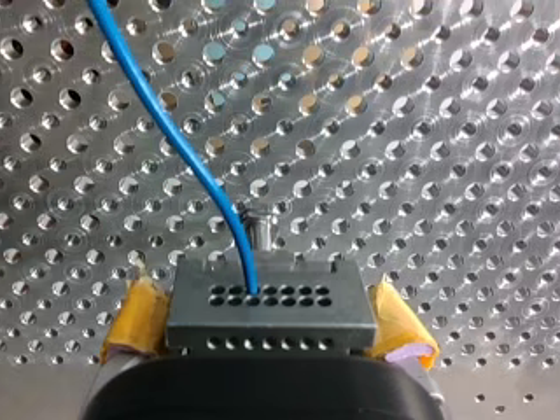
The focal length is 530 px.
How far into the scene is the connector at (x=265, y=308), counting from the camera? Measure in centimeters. Measured from the camera, the connector at (x=265, y=308) is 11.2cm away.
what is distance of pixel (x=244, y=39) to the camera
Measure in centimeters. The distance between the lens and pixel (x=244, y=39) is 21.4cm.
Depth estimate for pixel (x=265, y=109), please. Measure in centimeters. The photo places pixel (x=265, y=109) at a depth of 22.8cm.
